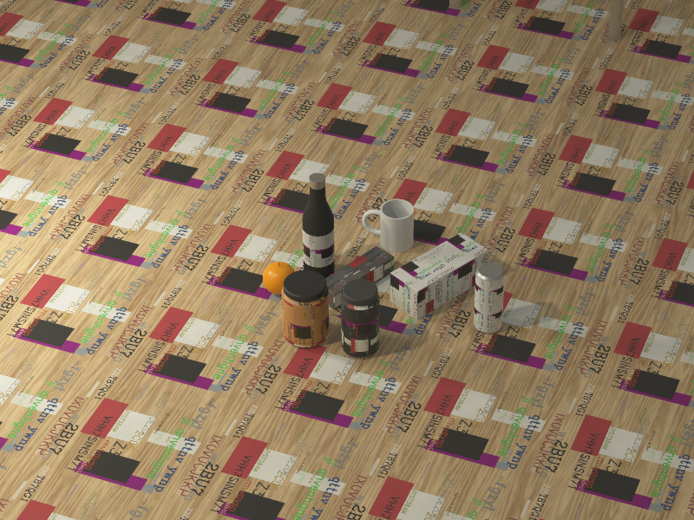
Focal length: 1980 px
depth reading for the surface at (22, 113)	13.9 ft
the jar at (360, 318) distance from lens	11.7 ft
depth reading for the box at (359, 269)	12.4 ft
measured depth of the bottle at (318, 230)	12.2 ft
